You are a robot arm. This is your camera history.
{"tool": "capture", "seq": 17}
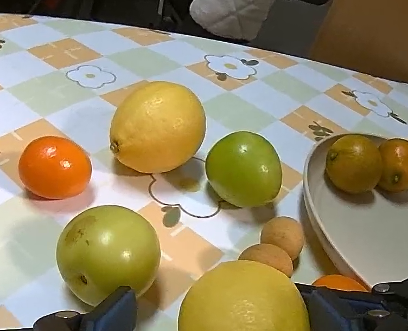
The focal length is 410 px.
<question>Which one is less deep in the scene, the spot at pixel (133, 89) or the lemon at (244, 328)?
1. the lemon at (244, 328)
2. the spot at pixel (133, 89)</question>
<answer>1</answer>
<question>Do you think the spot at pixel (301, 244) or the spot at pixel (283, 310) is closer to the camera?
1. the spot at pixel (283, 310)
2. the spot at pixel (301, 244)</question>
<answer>1</answer>
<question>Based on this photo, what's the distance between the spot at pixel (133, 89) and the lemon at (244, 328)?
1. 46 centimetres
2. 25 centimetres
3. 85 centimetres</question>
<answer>2</answer>
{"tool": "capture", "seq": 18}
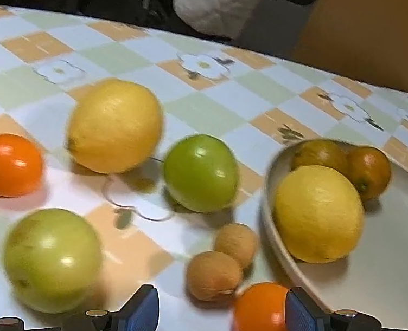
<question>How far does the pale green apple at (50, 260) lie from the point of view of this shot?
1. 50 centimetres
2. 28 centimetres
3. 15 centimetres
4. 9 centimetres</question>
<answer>3</answer>
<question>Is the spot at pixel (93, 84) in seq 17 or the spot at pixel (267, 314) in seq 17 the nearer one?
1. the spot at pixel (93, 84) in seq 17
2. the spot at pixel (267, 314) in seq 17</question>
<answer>2</answer>
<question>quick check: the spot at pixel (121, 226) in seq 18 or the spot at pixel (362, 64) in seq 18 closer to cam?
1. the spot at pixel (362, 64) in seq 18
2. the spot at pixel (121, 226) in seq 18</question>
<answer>2</answer>
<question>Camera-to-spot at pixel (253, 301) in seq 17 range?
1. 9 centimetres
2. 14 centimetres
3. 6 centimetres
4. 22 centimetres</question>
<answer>2</answer>
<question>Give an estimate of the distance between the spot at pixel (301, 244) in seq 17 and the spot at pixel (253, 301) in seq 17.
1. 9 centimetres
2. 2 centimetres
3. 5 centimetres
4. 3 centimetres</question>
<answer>1</answer>
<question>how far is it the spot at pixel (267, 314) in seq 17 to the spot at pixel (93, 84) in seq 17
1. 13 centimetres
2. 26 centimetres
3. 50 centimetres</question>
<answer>2</answer>
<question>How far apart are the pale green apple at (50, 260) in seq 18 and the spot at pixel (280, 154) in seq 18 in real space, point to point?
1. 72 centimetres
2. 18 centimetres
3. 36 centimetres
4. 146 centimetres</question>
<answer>2</answer>
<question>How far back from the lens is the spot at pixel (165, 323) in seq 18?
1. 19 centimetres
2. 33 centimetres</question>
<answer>1</answer>
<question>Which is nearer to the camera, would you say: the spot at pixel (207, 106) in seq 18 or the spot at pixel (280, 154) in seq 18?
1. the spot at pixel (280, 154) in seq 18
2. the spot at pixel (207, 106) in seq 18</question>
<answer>1</answer>
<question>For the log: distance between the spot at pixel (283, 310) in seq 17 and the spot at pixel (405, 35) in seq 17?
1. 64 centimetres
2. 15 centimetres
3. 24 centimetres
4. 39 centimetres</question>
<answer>1</answer>
